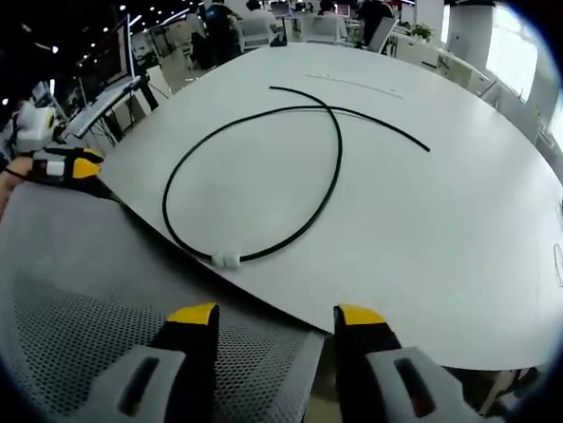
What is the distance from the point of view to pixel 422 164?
0.919ft

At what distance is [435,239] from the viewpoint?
0.691 ft

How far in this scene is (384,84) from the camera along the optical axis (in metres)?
0.465

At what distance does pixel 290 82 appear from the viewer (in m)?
0.479

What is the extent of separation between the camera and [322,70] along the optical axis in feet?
1.722

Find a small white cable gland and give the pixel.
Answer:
[227, 259]

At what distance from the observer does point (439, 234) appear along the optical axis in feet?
0.698

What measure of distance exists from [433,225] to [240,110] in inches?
17.16

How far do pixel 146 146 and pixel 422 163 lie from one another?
0.597 m

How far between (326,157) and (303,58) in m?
0.619

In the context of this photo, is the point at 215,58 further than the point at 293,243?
Yes

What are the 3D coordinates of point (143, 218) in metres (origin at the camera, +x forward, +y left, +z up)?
(0.276, 0.228, -0.009)

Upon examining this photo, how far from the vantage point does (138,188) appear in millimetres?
318

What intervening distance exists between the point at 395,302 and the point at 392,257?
55 mm

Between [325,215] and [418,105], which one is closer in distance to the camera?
[325,215]

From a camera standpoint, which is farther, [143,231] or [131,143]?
[131,143]

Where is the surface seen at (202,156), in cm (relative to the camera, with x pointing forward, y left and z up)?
(33.7, 14.3, 10.1)

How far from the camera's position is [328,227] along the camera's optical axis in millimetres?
238
